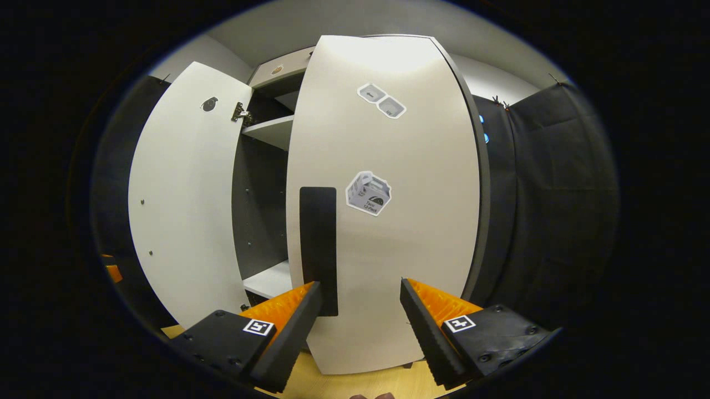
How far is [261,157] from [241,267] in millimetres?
354

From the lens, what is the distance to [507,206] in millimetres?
712

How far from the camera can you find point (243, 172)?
1.264ft

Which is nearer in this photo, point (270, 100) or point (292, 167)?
point (292, 167)

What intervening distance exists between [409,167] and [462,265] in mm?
174

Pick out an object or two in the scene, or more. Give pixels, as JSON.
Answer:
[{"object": "black handle", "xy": [319, 249]}]

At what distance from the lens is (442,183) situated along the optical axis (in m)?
0.209

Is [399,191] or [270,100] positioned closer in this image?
[399,191]

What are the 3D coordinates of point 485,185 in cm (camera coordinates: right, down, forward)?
(18.1, -2.9, 20.0)

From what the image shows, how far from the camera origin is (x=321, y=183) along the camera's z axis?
221 millimetres

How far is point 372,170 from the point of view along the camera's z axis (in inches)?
8.52

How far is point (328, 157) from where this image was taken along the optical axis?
0.220m

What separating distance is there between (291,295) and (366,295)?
141mm

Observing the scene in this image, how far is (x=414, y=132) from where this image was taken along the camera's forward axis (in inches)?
8.31

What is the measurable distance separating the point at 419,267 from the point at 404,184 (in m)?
0.125

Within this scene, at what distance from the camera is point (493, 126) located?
71.4cm

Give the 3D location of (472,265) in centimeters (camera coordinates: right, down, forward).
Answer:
(17.0, 10.2, 20.4)
